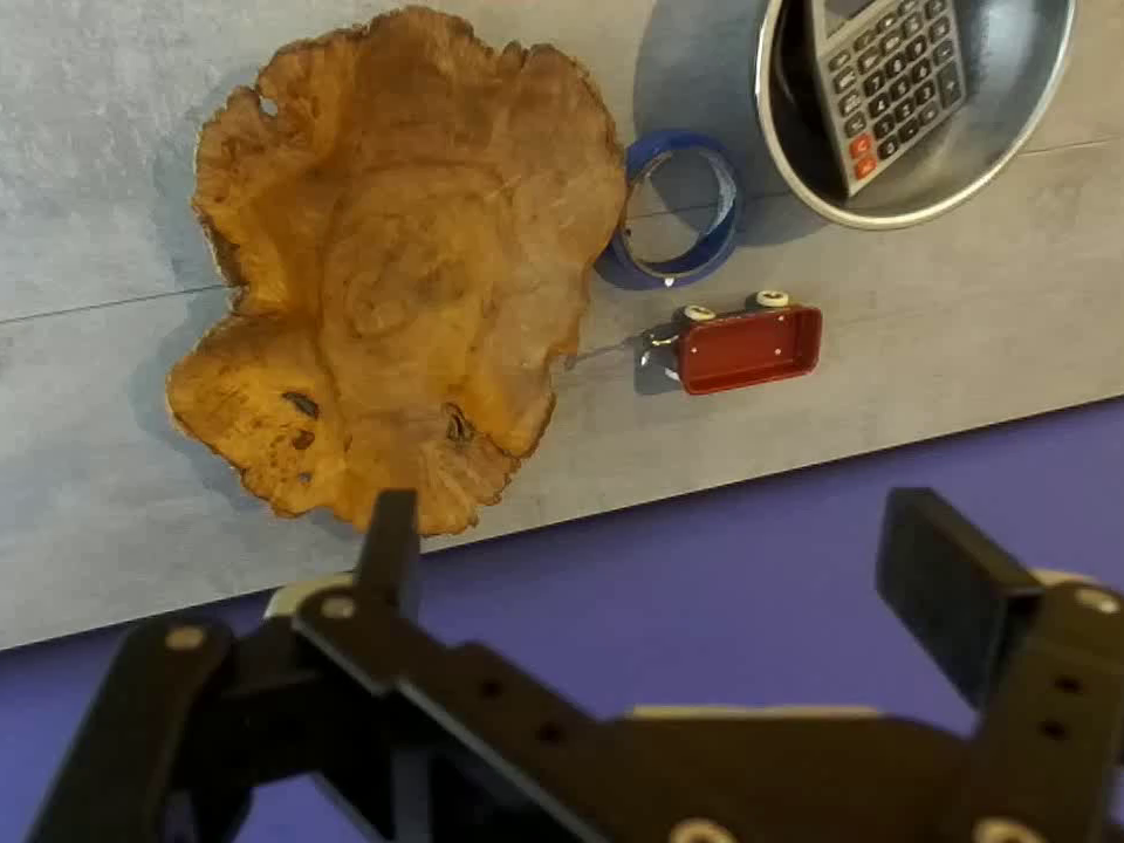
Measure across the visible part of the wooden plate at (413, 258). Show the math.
Physical span ≈ 23.1 cm
Edges: (198, 219), (582, 323)
Span in pixels = √((582 - 198)² + (323 - 219)²) = 398 px
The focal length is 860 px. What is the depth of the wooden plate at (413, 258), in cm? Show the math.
Depth = focal length · physical span / span in pixels = 860 · 23.1 / 398 = 49.9 cm
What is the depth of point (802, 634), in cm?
60.1
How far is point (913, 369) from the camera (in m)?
0.68
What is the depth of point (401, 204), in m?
0.50
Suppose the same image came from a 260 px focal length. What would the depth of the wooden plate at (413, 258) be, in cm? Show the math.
Depth = focal length · physical span / span in pixels = 260 · 23.1 / 398 = 15.1 cm
